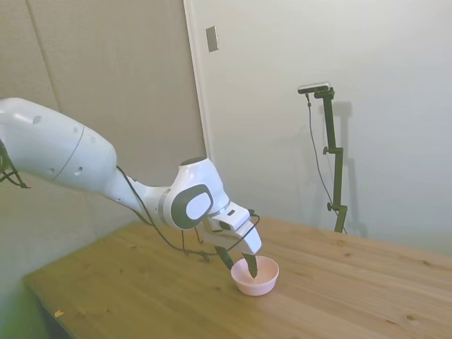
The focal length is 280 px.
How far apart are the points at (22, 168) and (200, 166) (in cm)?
32.4
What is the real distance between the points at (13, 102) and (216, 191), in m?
0.405
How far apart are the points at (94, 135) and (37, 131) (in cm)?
8.1
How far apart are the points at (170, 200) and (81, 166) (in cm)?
19.3
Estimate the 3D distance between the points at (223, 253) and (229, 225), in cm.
17.2
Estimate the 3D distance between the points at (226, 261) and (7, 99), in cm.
60.8
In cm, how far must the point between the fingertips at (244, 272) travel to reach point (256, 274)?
4.8
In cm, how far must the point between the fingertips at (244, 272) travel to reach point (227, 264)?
5.2
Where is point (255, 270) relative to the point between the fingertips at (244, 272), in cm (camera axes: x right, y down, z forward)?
2.6, -2.0, -4.3
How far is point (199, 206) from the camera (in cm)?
59.3
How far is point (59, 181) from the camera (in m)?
0.438
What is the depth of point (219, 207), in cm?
65.5
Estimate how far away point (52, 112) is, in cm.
42.6
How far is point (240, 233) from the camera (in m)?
0.632
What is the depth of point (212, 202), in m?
0.620
